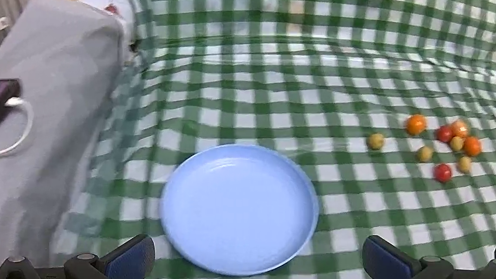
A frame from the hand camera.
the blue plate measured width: 19.8 centimeters
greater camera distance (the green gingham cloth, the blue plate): the green gingham cloth
